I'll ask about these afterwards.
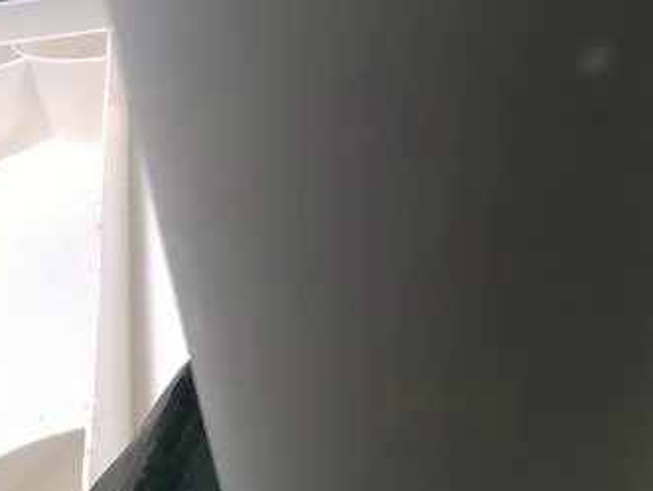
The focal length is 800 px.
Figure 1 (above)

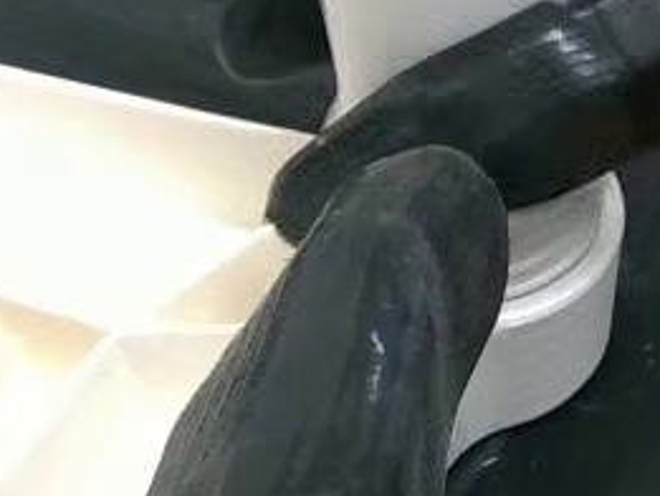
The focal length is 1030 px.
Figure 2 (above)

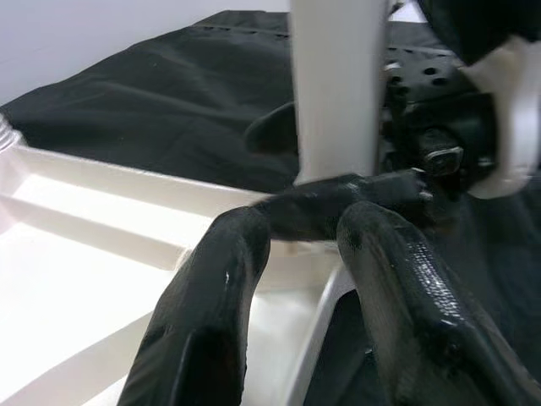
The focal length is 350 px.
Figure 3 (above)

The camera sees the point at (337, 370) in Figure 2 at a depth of 0.066 metres.
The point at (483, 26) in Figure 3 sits 0.100 metres from the camera.
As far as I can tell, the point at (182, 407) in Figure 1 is 0.070 metres from the camera.
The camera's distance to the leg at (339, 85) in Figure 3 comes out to 0.119 metres.
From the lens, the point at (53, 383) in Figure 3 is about 0.151 metres away.
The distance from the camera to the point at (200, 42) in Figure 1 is 0.050 metres.
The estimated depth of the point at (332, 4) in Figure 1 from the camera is 0.044 metres.
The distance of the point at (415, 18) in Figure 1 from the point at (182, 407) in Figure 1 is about 0.041 metres.
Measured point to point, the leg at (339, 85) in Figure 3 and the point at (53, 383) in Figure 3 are 0.175 metres apart.
